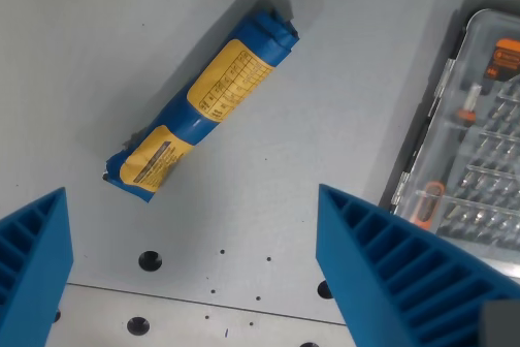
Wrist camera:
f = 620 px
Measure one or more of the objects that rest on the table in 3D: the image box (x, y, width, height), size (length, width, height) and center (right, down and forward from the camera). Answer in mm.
blue plastic bag roll: [104, 10, 194, 191], [149, 35, 36], [-40, -44, 403] mm

